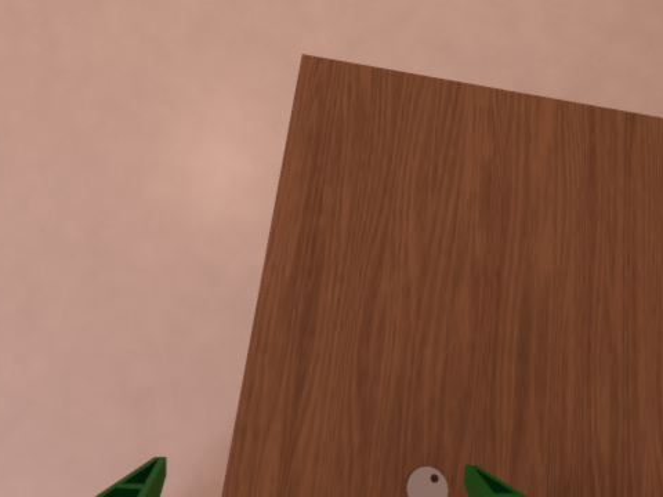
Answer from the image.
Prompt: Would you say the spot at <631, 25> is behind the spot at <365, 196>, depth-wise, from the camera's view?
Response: Yes.

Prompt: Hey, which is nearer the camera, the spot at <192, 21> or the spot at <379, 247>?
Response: The spot at <379, 247>.

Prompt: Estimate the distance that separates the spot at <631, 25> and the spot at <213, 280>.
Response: 45.5 inches.

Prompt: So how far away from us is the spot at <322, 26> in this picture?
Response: 48.5 inches.

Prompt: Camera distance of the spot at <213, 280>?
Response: 41.4 inches.

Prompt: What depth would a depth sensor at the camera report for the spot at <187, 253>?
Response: 41.7 inches.

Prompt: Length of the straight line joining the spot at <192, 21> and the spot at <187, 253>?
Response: 21.3 inches.

